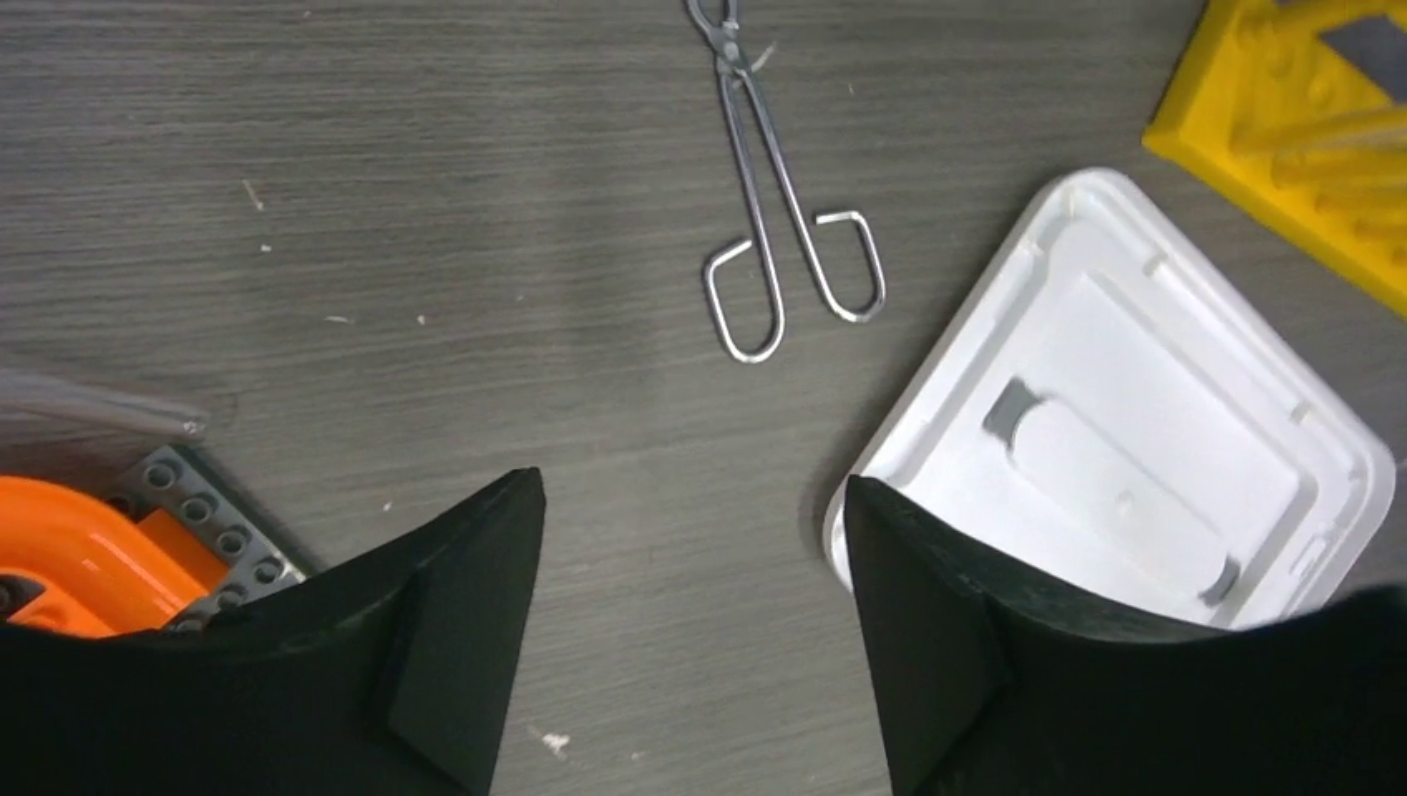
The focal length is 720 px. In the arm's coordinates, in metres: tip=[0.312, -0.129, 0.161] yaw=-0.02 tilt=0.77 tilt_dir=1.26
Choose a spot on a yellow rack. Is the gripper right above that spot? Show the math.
Yellow rack: pixel (1276, 123)
Where the gripper would land: (598, 396)
Gap right in the picture ≈ 0.313 m
Gap up in the picture ≈ 0.119 m
Picture right, in the arm's axes = (cos(yaw), sin(yaw)) = (cos(-0.02), sin(-0.02)) = (1.000, -0.020)
Picture up, in the arm's axes = (-sin(yaw), cos(yaw)) = (0.020, 1.000)
Move = gap right * picture right + gap up * picture up = 0.313 * (1.000, -0.020) + 0.119 * (0.020, 1.000) = (0.315, 0.113) m
New position = tip + move = (0.312, -0.129) + (0.315, 0.113) = (0.627, -0.016) m
Length of the move = sqrt(0.315^2 + 0.113^2) = 0.335 m
Lined up (within 0.02 m)? 0.335 >= 0.02, so no
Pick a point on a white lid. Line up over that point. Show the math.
White lid: pixel (1115, 431)
Where the gripper would land: (598, 396)
Gap right in the picture ≈ 0.256 m
Gap up in the picture ≈ -0.027 m
Picture right, in the arm's axes = (cos(yaw), sin(yaw)) = (cos(-0.02), sin(-0.02)) = (1.000, -0.020)
Picture up, in the arm's axes = (-sin(yaw), cos(yaw)) = (0.020, 1.000)
Move = gap right * picture right + gap up * picture up = 0.256 * (1.000, -0.020) + (-0.027) * (0.020, 1.000) = (0.255, -0.032) m
New position = tip + move = (0.312, -0.129) + (0.255, -0.032) = (0.567, -0.161) m
Length of the move = sqrt(0.255^2 + (-0.032)^2) = 0.257 m
Lined up to begin with (within 0.02 m)? 0.257 >= 0.02, so no
